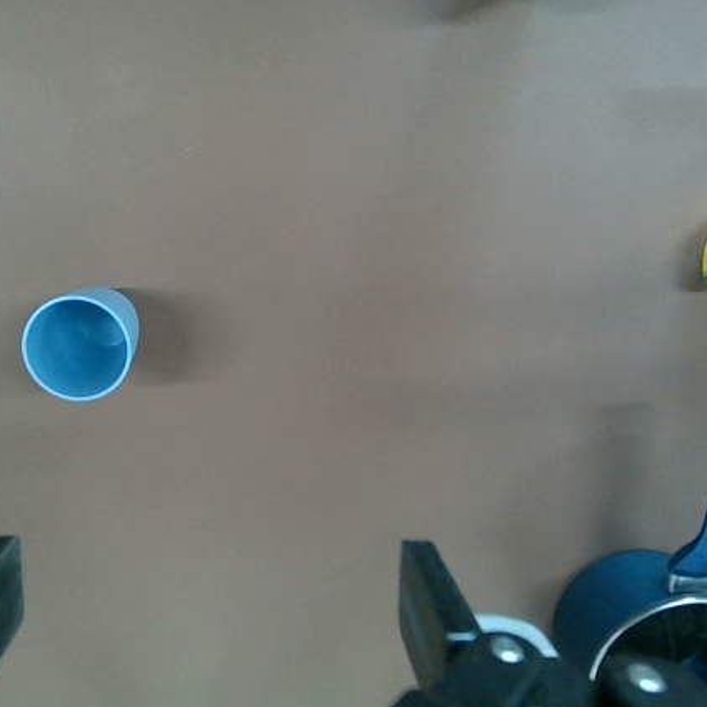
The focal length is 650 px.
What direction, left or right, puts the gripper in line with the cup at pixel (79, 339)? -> left
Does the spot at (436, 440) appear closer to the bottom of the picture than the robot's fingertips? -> no
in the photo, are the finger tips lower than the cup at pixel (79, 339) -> yes
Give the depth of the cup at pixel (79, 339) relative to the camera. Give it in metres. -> 0.550
